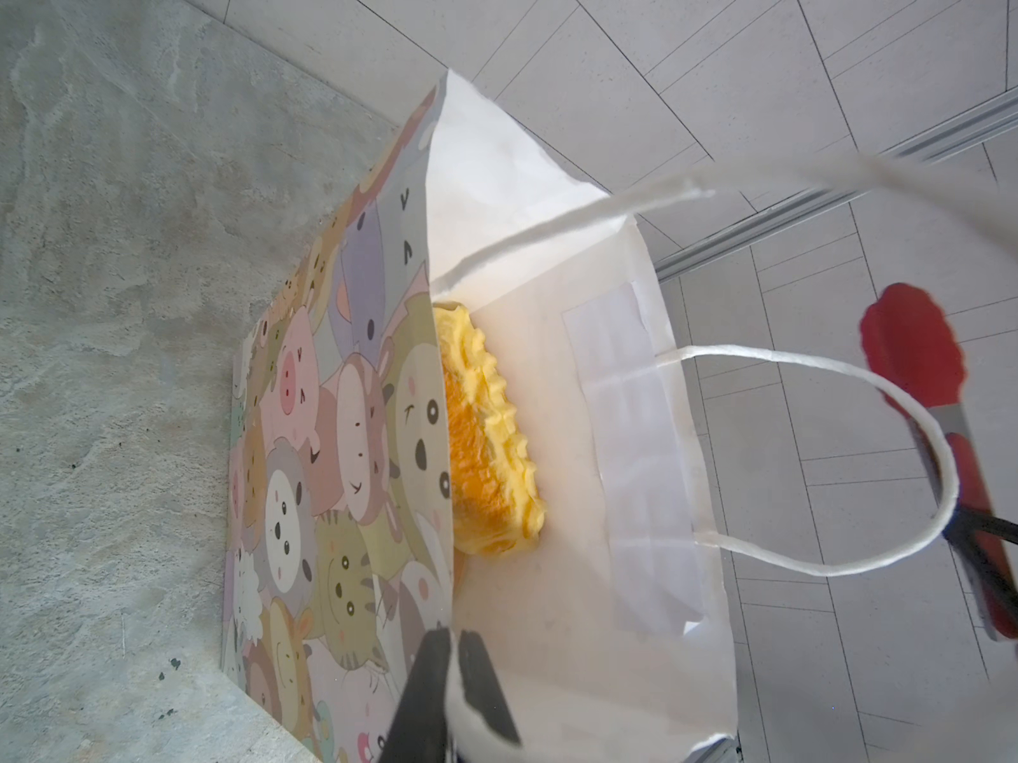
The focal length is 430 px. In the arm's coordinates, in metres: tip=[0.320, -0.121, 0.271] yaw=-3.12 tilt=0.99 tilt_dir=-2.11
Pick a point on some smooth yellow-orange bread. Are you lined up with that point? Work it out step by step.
Smooth yellow-orange bread: at (497, 504)
Going straight down, the gripper lands at: (386, 633)
Error right in the image: about 0.094 m
Error up in the image: about 0.041 m
Image right, in the arm's axes = (cos(yaw), sin(yaw)) = (cos(-3.12), sin(-3.12)) = (-1.000, -0.022)
Image up, in the arm's axes = (-sin(yaw), cos(yaw)) = (0.022, -1.000)
Move = error right * image right + error up * image up = 0.094 * (-1.000, -0.022) + 0.041 * (0.022, -1.000) = (-0.093, -0.043) m
Target = tip + move = (0.320, -0.121) + (-0.093, -0.043) = (0.227, -0.164) m
Length of the move = sqrt((-0.093)^2 + (-0.043)^2) = 0.102 m
Lined up (within 0.02 m)? 0.102 >= 0.02, so no
